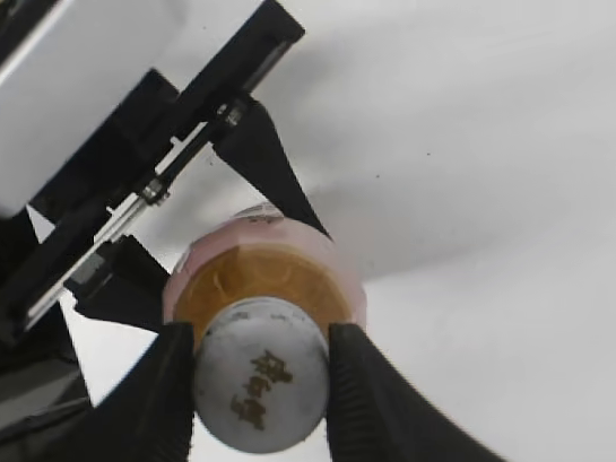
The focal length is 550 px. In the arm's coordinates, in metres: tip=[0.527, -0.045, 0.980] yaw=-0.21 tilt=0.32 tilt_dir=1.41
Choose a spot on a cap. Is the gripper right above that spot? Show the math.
Cap: at (260, 376)
Where the gripper would land: (262, 366)
Error right in the picture ≈ 0.000 m
Error up in the picture ≈ 0.005 m
Picture right, in the arm's axes = (cos(yaw), sin(yaw)) = (cos(-0.21), sin(-0.21)) = (0.978, -0.208)
Picture up, in the arm's axes = (-sin(yaw), cos(yaw)) = (0.208, 0.978)
Move = error right × picture right + error up × picture up = 0.000 × (0.978, -0.208) + 0.005 × (0.208, 0.978) = (0.001, 0.005) m
Target = tip + move = (0.527, -0.045) + (0.001, 0.005) = (0.528, -0.040) m
Distance to move = √(0.001² + 0.005²) = 0.005 m
Lined up (within 0.02 m)? 0.005 < 0.02, so yes
